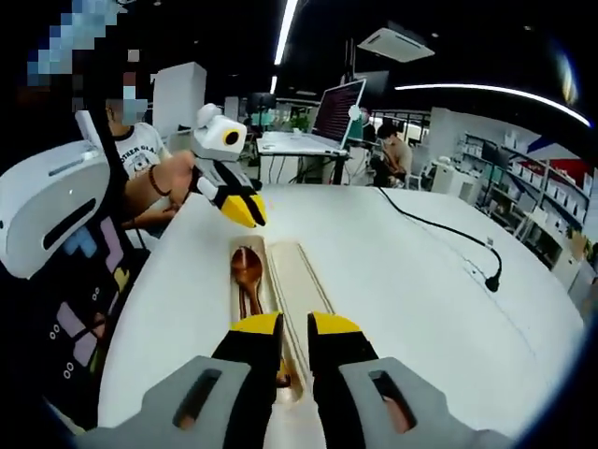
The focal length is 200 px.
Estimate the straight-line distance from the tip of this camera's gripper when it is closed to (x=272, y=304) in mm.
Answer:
104

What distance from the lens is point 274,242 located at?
330 millimetres

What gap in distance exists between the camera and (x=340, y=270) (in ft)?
0.912

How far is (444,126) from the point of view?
12.558 feet

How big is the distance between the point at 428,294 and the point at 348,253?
0.494 feet

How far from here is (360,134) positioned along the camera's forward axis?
61.67 inches

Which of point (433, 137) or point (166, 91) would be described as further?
point (433, 137)

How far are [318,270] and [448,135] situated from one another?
5.959 m

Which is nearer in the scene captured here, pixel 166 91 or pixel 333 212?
pixel 333 212

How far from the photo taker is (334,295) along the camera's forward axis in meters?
0.236

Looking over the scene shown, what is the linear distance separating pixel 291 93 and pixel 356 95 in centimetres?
516.6

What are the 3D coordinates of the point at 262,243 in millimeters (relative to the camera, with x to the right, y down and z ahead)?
(-56, 32, 312)

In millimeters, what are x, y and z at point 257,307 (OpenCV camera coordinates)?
(-45, 94, 205)

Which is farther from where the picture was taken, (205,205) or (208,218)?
(205,205)

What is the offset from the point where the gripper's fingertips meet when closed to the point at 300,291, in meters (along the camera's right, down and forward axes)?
(-0.007, 0.030, 0.110)

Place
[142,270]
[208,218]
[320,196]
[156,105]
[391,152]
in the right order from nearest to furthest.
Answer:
[142,270] < [208,218] < [320,196] < [391,152] < [156,105]

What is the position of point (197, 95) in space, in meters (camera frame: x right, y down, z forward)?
(-2.347, -3.015, 3.476)

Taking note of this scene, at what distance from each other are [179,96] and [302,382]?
182.43 inches

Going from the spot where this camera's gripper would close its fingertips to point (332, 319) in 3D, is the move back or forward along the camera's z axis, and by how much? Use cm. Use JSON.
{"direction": "back", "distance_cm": 3.4}

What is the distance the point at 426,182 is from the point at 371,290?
3237mm

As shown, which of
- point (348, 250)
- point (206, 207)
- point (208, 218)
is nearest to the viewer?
point (348, 250)

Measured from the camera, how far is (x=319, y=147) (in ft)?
1.925

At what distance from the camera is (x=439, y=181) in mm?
2489

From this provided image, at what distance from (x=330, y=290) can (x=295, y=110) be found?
5.460 m

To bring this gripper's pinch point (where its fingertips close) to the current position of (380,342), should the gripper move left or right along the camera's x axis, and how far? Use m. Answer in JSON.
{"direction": "right", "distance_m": 0.080}

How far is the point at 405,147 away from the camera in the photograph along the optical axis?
6.354ft

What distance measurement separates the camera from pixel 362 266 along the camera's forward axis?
0.951 ft
